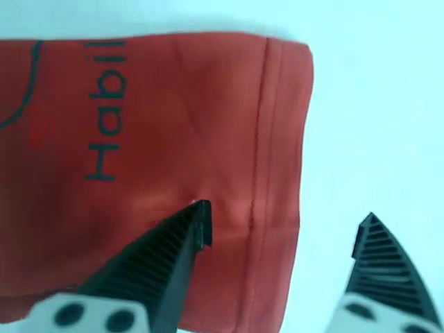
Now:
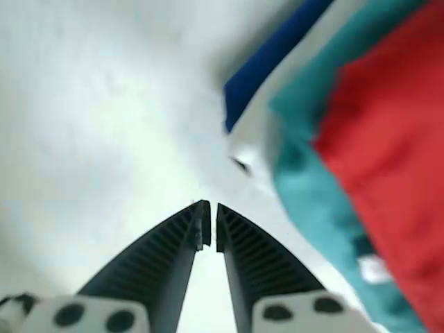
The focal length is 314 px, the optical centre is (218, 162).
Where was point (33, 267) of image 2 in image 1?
out of view
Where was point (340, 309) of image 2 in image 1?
on the gripper
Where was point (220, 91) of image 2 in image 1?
out of view
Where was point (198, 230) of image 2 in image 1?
on the gripper
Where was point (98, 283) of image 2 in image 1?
on the gripper
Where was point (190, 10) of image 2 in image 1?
out of view
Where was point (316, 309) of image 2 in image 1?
on the gripper
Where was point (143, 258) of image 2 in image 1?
on the gripper
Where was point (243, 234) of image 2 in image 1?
on the gripper
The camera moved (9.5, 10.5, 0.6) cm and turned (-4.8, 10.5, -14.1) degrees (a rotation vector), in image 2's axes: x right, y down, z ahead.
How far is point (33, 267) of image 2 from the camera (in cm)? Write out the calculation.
In image 1: out of view, so can't triangulate
Depth by eye ≈ 23.8 cm
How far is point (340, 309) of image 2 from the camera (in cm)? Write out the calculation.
In image 1: it moves with the camera, so can't triangulate
Depth by eye ≈ 7.6 cm
